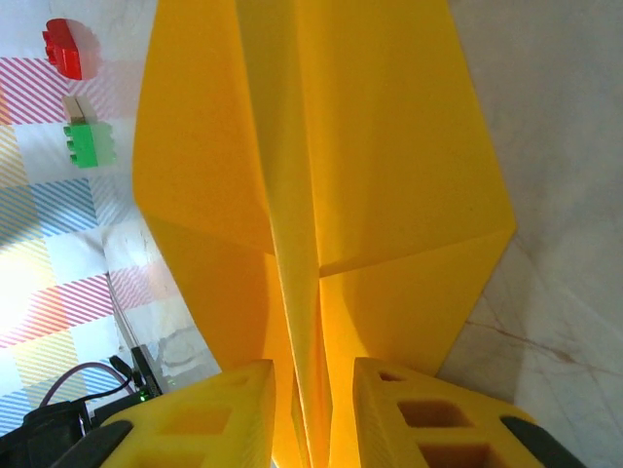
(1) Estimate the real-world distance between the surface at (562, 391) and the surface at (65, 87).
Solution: around 27.2 in
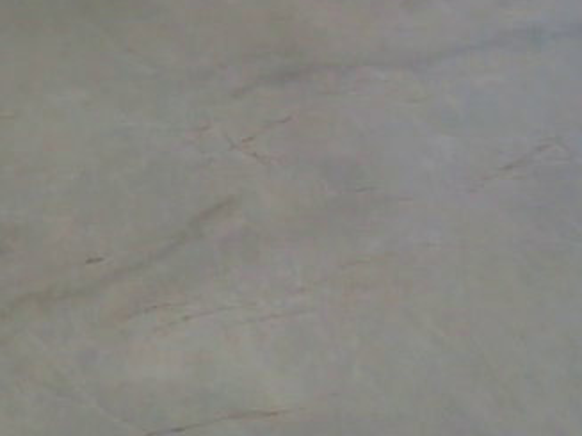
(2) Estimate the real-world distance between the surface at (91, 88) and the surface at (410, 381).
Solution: around 6.0 in
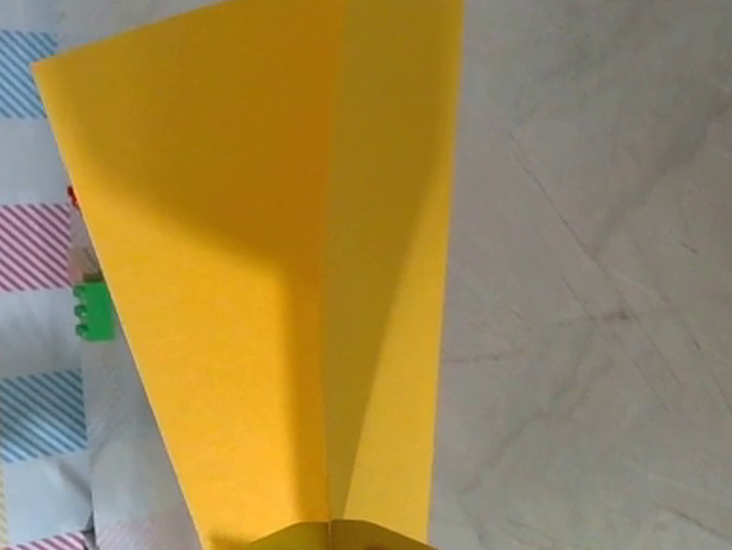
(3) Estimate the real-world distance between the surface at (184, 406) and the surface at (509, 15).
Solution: around 5.6 in
